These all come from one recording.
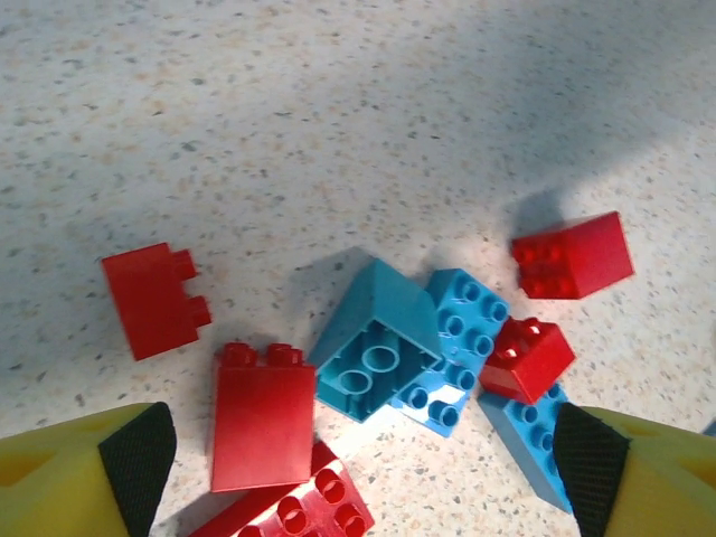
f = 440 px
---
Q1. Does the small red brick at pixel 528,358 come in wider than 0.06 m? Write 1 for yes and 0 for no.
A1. 0

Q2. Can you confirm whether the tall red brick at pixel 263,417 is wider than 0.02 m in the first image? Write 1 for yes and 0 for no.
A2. 1

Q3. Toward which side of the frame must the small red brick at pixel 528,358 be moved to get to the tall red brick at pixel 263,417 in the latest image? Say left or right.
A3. Left

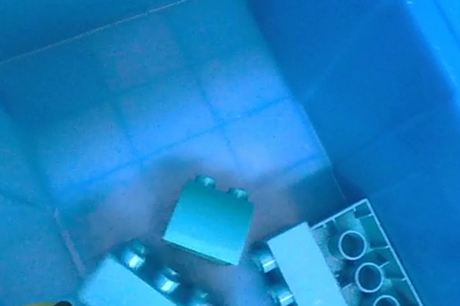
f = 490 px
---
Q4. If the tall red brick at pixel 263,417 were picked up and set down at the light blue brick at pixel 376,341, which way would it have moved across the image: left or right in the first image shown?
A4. Right

